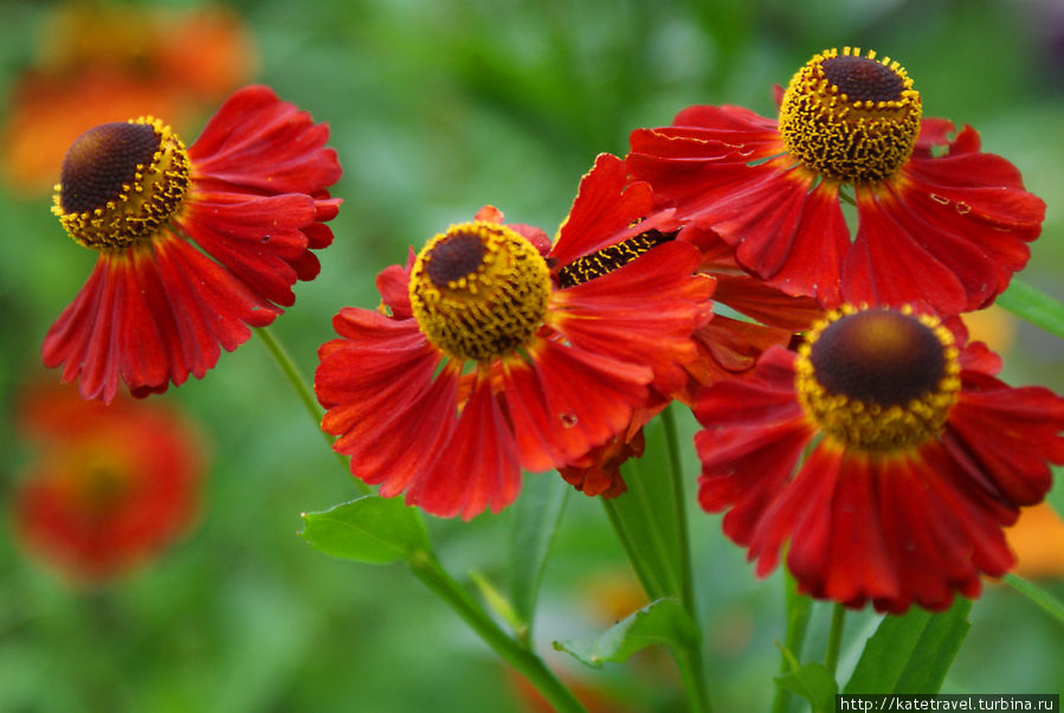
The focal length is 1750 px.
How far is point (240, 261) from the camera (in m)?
0.229
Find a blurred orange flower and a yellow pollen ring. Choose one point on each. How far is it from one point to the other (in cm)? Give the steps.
Blurred orange flower: at (104, 483), depth ≈ 44.9 cm
Yellow pollen ring: at (875, 415), depth ≈ 19.4 cm
Difference in the image plane ≈ 15.0 cm
Depth difference = 44.9 - 19.4 = 25.5 cm
Distance = √(difference in the image plane² + depth difference²) = √(15.0² + 25.5²) = 29.6 cm
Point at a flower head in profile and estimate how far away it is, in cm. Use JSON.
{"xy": [839, 151], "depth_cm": 22.8}
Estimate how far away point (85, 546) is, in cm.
42.3
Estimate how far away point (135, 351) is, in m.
0.228
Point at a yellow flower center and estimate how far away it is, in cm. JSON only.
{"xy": [878, 377], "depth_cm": 19.2}
